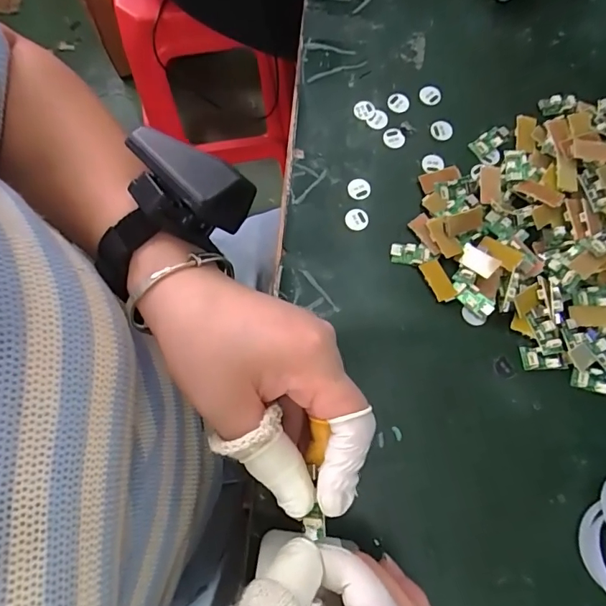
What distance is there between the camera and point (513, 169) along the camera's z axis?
0.350 m

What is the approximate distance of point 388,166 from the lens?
1.164 feet

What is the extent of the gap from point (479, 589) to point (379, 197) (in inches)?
10.47

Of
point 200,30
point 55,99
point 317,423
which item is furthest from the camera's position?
point 200,30

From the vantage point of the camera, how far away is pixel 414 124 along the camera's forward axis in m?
0.365

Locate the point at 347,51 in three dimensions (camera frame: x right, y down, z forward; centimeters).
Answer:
(3.7, -20.8, 38.1)

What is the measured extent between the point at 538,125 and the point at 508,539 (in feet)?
1.002

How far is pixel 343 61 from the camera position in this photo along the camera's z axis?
1.236ft

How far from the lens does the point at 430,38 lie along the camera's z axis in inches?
15.38

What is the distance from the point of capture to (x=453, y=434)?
0.987 feet

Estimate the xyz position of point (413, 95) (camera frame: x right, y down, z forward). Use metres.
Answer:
(0.090, -0.168, 0.372)

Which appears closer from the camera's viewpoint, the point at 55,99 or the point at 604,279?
the point at 55,99

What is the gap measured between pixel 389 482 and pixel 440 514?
0.037 metres

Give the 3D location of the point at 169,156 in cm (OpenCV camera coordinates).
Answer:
(-6.6, -7.2, 22.8)

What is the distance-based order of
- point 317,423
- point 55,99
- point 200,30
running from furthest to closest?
1. point 200,30
2. point 55,99
3. point 317,423

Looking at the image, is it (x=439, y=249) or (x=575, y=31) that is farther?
(x=575, y=31)

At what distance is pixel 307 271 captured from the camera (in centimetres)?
32.5

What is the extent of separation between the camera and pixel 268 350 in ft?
0.653

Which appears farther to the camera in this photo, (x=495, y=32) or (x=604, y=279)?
(x=495, y=32)

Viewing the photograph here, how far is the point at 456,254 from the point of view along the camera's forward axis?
0.328 m

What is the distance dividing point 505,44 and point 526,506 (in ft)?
1.206

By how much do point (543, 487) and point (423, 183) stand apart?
0.225 metres

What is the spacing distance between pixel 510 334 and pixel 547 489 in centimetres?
10.1
